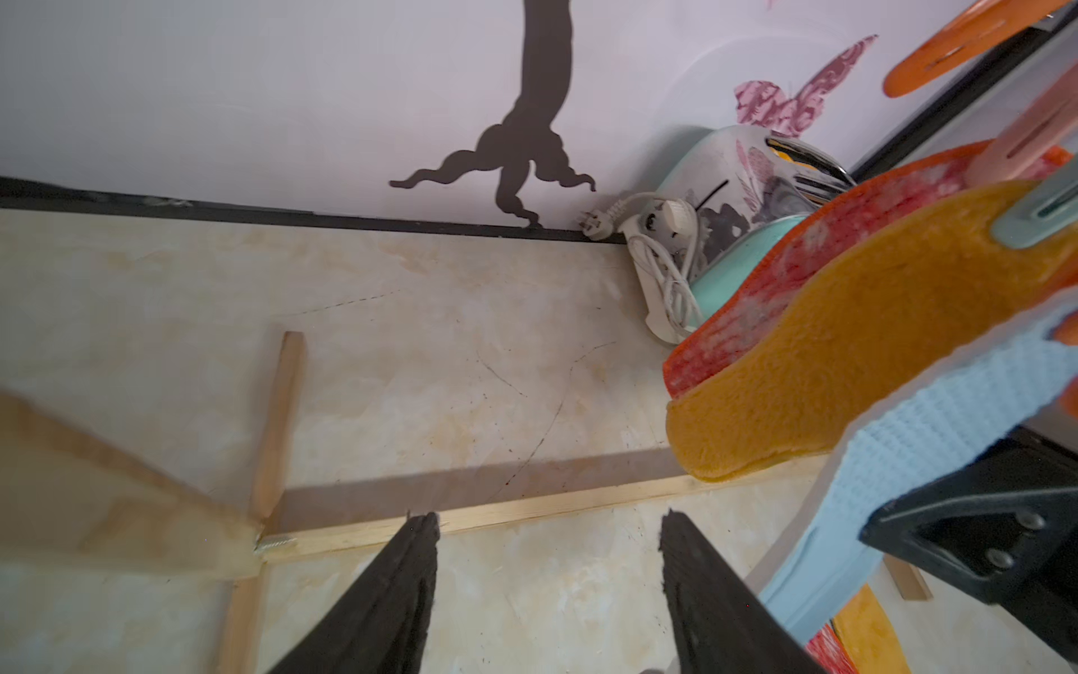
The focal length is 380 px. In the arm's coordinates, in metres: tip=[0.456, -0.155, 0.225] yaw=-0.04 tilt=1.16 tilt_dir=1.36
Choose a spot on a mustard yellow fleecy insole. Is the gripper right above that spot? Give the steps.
Mustard yellow fleecy insole: pixel (926, 284)
Where the gripper would land: (427, 596)
Offset right in the image: about 0.120 m
Offset up in the image: about 0.071 m
Image right, in the arm's axes = (cos(yaw), sin(yaw)) = (cos(-0.04), sin(-0.04)) = (0.999, -0.040)
Image up, in the arm's axes = (-sin(yaw), cos(yaw)) = (0.040, 0.999)
Move = offset right * image right + offset up * image up = 0.120 * (0.999, -0.040) + 0.071 * (0.040, 0.999) = (0.123, 0.066) m
New position = tip + move = (0.456, -0.155) + (0.123, 0.066) = (0.579, -0.089) m
Length of the move = sqrt(0.123^2 + 0.066^2) = 0.140 m
Lined up (within 0.02 m)? 0.140 >= 0.02, so no
